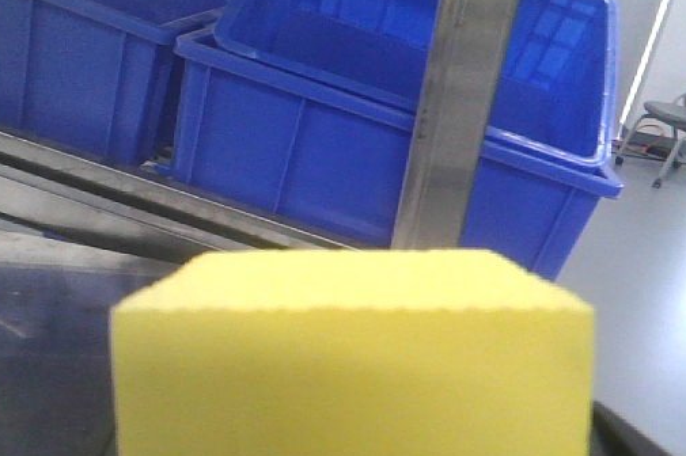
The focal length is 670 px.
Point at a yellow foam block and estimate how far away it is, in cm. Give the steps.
Pixel: (355, 439)
Edges: (117, 432), (588, 432)
Span in pixels = 588 − 117 = 471 px
Real span ≈ 5.6 cm
Distance from the camera = focal length × real span ÷ span in pixels = 670 × 5.6 ÷ 471 = 8.0 cm
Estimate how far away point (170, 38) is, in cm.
66.8
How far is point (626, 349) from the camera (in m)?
2.199
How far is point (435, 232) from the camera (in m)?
0.622
